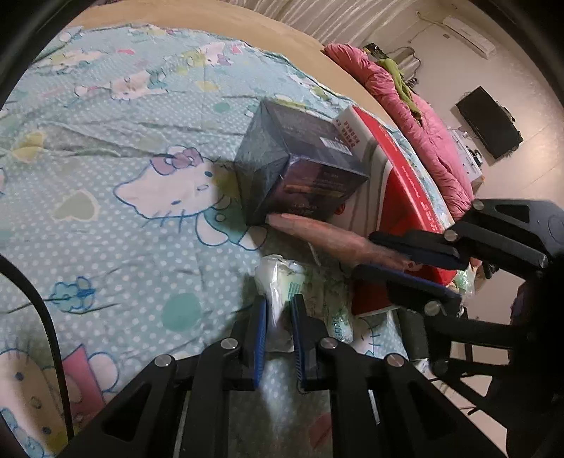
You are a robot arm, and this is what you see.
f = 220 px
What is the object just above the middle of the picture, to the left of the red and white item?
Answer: It is a dark grey box.
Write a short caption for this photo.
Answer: A black gripper reaches toward a crumpled, shiny packet on a bed with a cartoon-patterned sheet.
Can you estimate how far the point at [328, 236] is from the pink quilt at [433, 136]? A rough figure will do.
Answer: 1111 millimetres
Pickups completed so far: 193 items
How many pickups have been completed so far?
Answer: 193 items
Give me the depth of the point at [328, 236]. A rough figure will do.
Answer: 129 millimetres
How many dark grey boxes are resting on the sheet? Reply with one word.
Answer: One
